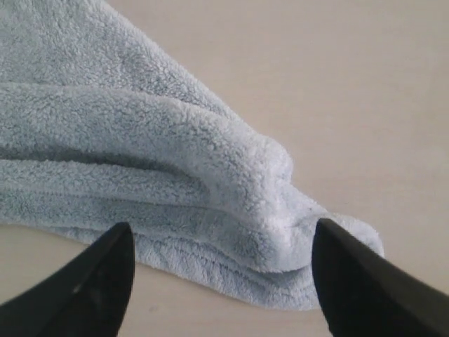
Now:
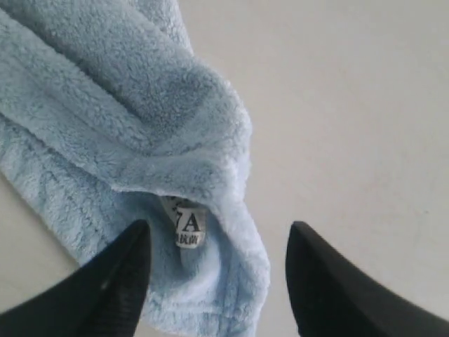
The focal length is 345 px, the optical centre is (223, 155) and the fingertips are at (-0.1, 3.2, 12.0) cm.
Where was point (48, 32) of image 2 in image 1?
[86, 152]
